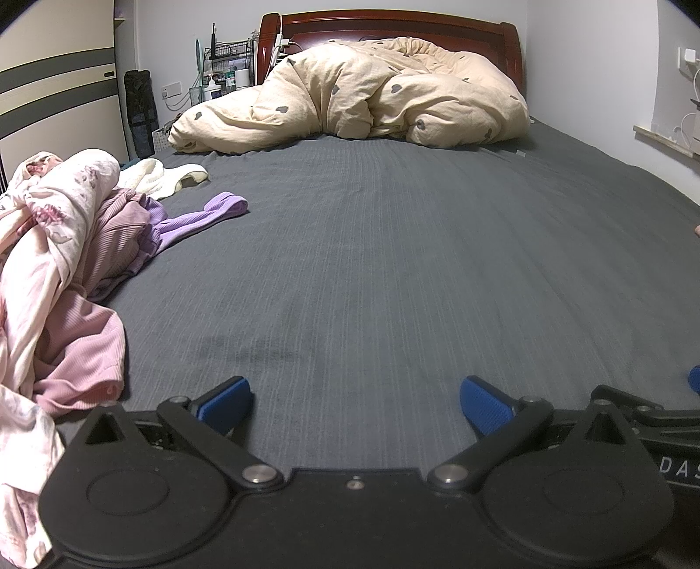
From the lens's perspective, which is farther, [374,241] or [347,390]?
[374,241]

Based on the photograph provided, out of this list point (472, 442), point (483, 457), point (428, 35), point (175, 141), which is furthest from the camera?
point (428, 35)

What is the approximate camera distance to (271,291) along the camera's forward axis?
214 millimetres

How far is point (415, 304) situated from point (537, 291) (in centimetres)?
9.8

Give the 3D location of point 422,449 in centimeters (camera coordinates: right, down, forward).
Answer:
(2.6, 6.3, 12.8)

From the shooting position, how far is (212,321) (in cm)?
19.0

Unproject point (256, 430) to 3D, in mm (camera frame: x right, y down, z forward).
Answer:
(-48, 58, 134)

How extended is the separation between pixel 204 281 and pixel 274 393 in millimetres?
121

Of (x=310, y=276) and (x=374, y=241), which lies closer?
(x=310, y=276)

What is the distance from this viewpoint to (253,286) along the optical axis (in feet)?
0.719

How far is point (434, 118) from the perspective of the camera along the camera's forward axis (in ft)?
1.807

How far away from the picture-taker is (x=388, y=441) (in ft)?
0.432

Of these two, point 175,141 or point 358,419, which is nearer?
point 358,419

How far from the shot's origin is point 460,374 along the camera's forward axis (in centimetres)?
16.1

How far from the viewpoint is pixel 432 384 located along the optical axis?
0.156 meters

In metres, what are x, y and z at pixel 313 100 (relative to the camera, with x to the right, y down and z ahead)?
(-0.102, -0.422, 0.588)

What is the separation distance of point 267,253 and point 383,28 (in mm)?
1839

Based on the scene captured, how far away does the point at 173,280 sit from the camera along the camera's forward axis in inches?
8.94

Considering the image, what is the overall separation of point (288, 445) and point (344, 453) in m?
0.025

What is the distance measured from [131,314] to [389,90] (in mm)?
613

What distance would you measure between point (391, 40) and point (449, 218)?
3.542 ft

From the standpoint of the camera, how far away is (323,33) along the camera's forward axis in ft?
4.440

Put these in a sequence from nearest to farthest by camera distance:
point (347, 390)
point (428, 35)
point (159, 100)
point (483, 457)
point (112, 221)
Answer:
point (483, 457) → point (347, 390) → point (112, 221) → point (428, 35) → point (159, 100)
